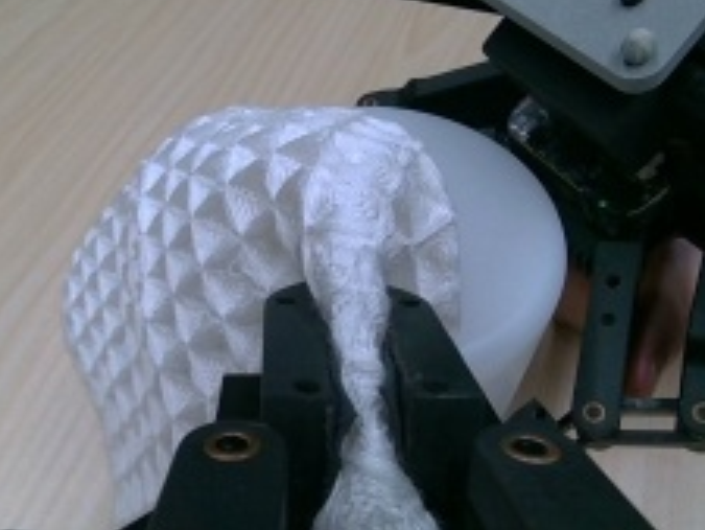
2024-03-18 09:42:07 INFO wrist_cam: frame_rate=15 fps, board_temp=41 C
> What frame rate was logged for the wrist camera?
15 fps
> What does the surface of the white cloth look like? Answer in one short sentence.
It has a raised grid of small pyramid-like diamond shapes.
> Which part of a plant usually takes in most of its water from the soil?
The roots
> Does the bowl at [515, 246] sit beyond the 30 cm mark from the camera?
no
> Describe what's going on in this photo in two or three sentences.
A black gripper is pinching a white textured cloth that is draped over a smooth, rounded white object. Another black mechanical device with a grey plate is on the right. Everything is above a light wood-grain surface.
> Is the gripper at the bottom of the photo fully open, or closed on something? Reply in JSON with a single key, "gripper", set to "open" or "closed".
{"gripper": "closed"}
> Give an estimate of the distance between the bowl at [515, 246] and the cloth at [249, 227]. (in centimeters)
5.9 cm
